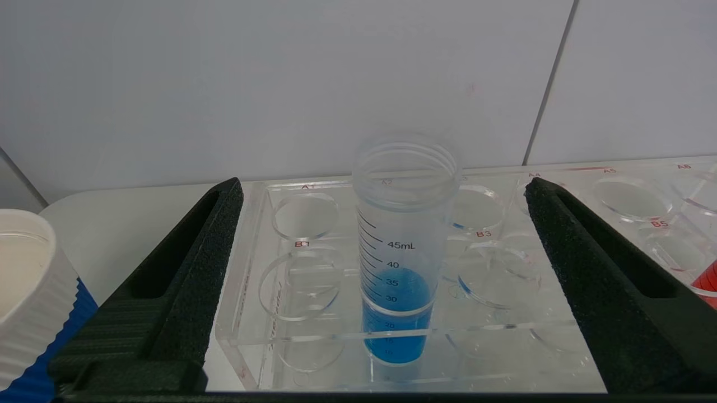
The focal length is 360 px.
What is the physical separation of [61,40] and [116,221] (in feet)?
0.431

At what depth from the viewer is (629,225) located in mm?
261

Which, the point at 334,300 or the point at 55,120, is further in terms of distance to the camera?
the point at 55,120

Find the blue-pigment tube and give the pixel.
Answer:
(400, 262)

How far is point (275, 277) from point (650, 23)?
11.52 inches

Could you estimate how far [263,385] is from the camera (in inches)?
7.26

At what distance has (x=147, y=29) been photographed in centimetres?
22.5

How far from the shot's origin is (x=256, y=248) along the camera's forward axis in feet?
0.821

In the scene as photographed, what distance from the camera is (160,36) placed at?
0.228 metres

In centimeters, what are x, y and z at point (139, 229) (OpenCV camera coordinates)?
(-16.7, 2.4, 27.8)

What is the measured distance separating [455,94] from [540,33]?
6.4cm

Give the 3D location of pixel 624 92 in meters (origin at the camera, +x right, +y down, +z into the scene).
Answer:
(0.201, -0.079, 0.266)

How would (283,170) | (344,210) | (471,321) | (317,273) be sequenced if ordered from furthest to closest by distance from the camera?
(283,170), (344,210), (317,273), (471,321)

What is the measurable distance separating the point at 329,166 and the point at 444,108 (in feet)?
0.332

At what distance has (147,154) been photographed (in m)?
0.289

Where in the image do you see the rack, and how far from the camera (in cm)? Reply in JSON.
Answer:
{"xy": [291, 335], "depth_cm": 20.0}

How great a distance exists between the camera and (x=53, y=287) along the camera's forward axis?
13.3 cm

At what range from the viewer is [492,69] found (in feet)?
0.814
